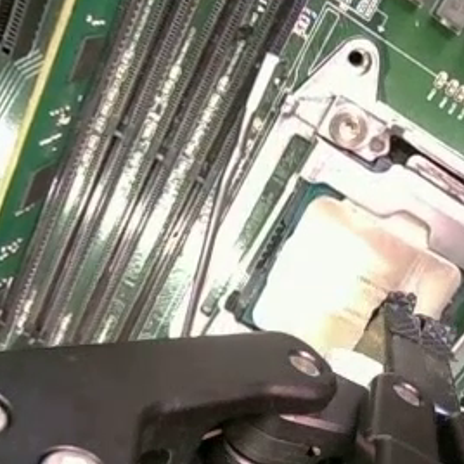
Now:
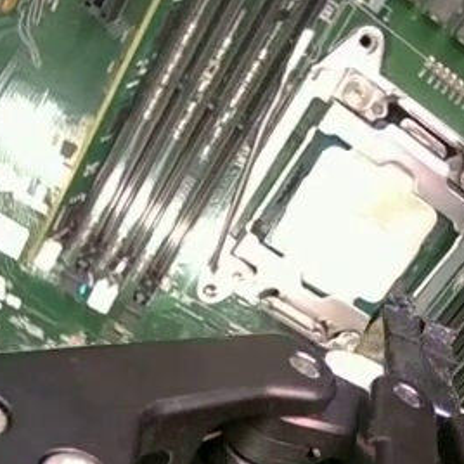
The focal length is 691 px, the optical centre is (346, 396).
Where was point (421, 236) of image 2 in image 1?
[442, 301]
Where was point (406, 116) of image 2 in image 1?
[413, 153]
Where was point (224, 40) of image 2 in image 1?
[170, 70]
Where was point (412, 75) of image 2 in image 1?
[420, 98]
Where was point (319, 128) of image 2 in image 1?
[302, 176]
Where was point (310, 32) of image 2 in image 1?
[281, 52]
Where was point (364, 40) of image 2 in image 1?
[354, 58]
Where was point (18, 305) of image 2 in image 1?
out of view
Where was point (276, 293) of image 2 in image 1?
hidden
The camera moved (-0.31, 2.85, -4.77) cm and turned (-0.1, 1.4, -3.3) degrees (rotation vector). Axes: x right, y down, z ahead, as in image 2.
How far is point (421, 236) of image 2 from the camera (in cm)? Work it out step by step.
In image 1: (442, 301)
Lens distortion: small
Corrected for the turn = (442, 301) rotated by (0.1, -1.4, 3.3) degrees = (430, 305)
Disparity in y = 305 - 236 = 69 px
Pixels from centre = 305 - 396 = -91 px
Depth = (focal length * move down - pixels from centre * move ahead) / disparity = (691 * 2.85 - (-91) * (-4.77)) / 69 = (1969.35 - 434.07) / 69 = 1535.28 / 69 = 22.3 cm
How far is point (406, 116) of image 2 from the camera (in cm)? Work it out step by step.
In image 1: (413, 153)
Lens distortion: small
Corrected for the turn = (413, 153) rotated by (0.1, -1.4, 3.3) degrees = (410, 156)
Disparity in y = 156 - 116 = 40 px
Pixels from centre = 156 - 396 = -240 px
Depth = (focal length * move down - pixels from centre * move ahead) / disparity = (691 * 2.85 - (-240) * (-4.77)) / 40 = (1969.35 - 1144.8) / 40 = 824.55 / 40 = 20.6 cm
